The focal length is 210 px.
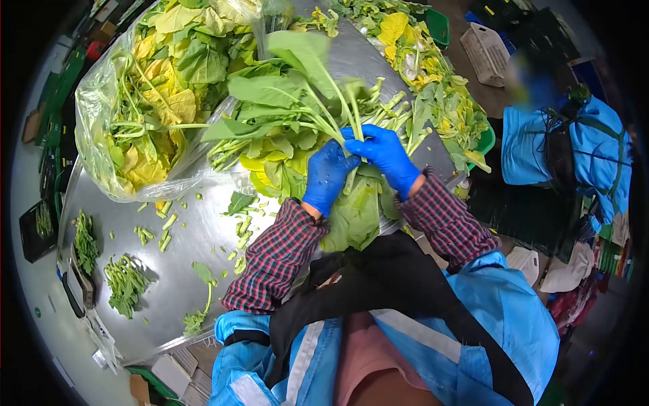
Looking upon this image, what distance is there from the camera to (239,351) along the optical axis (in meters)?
0.192

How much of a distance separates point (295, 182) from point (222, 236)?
0.276m

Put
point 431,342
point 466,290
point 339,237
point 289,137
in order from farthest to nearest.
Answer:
point 339,237
point 289,137
point 466,290
point 431,342

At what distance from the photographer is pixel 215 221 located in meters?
0.526

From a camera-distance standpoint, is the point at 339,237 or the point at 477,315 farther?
the point at 339,237

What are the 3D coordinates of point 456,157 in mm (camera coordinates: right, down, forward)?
(405, -163, 556)

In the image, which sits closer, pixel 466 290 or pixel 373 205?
pixel 466 290

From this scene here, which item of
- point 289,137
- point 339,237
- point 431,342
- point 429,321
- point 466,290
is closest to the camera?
point 431,342

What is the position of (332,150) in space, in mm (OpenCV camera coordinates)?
(5, -94, 324)

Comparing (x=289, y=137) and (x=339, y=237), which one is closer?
(x=289, y=137)

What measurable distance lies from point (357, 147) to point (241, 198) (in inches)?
13.27

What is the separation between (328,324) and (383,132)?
27.8cm

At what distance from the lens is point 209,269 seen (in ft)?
1.746

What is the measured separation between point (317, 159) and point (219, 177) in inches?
10.50

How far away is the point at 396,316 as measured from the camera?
16.3 centimetres

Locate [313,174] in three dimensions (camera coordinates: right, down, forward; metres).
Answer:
(-0.024, -0.053, 0.322)

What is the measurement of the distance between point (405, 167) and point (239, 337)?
0.340 m

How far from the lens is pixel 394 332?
15.5 cm

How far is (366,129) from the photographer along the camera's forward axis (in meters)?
0.315

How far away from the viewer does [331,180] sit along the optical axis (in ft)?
1.046

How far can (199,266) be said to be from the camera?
52.9 centimetres

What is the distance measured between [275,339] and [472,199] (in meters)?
1.697

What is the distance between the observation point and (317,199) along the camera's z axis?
321 millimetres
